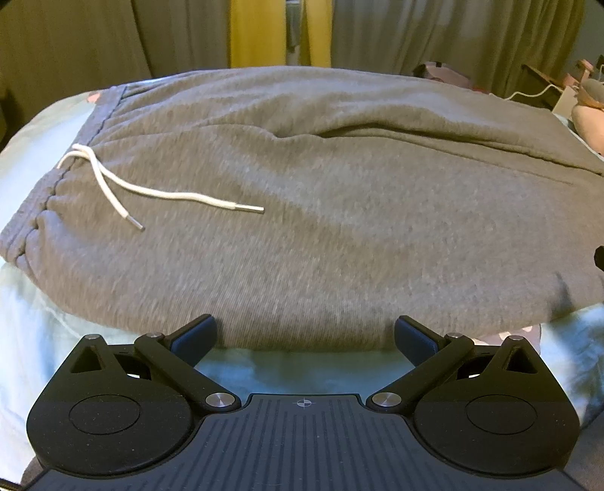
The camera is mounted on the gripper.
The distance between the lens and point 319,206 is 20.6cm.
Point 238,484 and point 314,143 differ in depth, and the closer of them is point 238,484.
Point 446,184 has a depth from the camera of 23.1cm.
Looking through the camera, point 114,107 is about 28.6cm away.
Point 341,133 lies at roughly 25.2cm from the camera.
